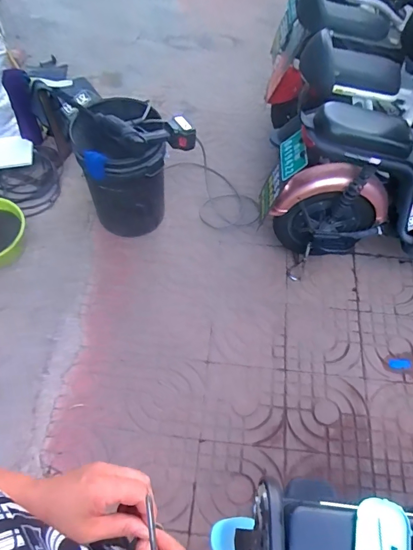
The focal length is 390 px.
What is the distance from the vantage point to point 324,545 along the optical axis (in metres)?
0.598

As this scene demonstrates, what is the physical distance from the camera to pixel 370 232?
5.110 ft

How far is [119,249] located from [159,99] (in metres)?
1.100

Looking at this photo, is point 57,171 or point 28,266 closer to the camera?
point 28,266

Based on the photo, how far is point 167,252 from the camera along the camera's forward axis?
174.9 cm

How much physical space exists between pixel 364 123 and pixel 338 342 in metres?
0.762

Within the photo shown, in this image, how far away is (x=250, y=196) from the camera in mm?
2006

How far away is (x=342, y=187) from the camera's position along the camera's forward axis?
1.420 meters

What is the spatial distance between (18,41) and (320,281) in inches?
78.06

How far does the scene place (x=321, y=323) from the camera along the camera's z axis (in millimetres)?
1594

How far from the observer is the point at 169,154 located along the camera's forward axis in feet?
6.614

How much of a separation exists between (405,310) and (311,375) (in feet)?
1.760

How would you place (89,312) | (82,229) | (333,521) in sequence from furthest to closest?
(82,229)
(89,312)
(333,521)

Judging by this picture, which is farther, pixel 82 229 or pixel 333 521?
pixel 82 229

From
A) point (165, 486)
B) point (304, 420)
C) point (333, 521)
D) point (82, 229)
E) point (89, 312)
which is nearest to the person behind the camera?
point (333, 521)

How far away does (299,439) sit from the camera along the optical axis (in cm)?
129.6

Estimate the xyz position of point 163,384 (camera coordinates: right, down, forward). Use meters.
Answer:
(-0.165, 0.422, 1.391)

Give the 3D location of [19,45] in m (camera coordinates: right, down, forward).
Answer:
(-0.979, -1.145, 2.223)

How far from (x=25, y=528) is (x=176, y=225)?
1.617 meters

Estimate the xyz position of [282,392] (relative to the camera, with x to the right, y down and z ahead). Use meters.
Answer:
(0.279, 0.449, 1.387)

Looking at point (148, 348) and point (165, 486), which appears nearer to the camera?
point (165, 486)

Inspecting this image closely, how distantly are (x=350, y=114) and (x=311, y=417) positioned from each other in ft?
3.340

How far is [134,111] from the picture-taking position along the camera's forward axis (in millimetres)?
1572
